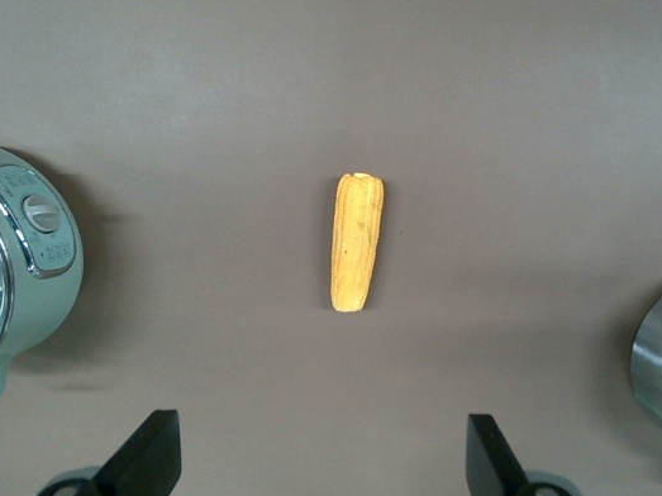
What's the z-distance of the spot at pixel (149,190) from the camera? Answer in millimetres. approx. 576 mm
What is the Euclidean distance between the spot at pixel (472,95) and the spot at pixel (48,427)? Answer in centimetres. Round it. approx. 66 cm
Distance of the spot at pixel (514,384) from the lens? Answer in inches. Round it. approx. 23 in
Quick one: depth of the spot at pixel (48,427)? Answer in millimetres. approx. 639 mm
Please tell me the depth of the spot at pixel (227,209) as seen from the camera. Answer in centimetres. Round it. approx. 57 cm
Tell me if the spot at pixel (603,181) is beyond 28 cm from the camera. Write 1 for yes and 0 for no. 1
